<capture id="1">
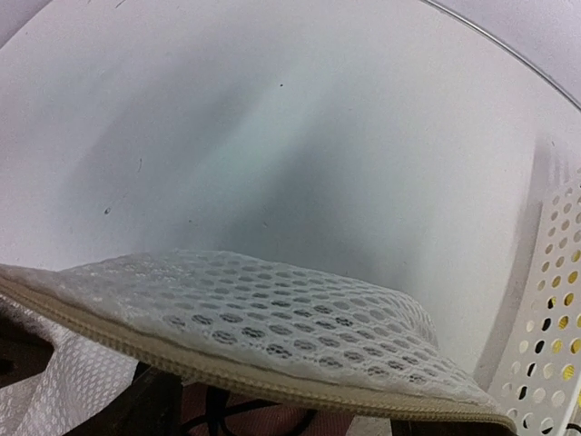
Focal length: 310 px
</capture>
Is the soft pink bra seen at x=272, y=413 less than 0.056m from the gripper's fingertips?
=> No
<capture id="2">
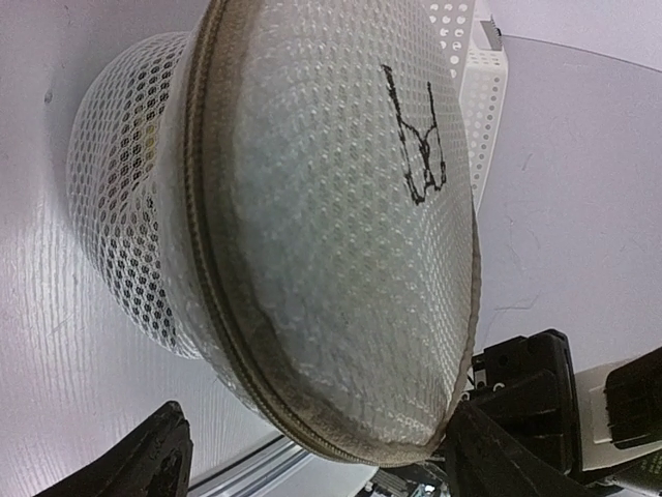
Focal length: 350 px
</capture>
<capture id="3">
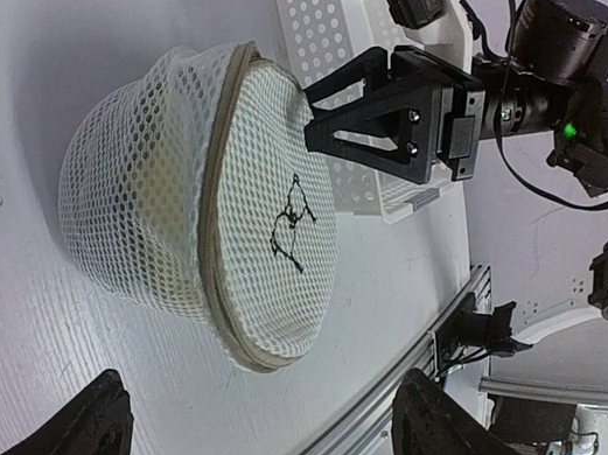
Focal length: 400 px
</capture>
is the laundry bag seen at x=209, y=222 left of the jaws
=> Yes
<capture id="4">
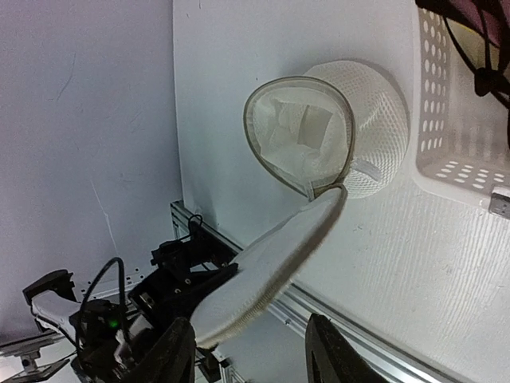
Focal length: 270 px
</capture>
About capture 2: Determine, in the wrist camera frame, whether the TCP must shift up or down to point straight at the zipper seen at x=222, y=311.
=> Shift up, then it points at the zipper seen at x=222, y=311.
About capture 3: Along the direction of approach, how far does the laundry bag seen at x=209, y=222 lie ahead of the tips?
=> 0.065m more.
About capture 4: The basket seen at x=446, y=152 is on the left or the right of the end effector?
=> From what I can see, right.
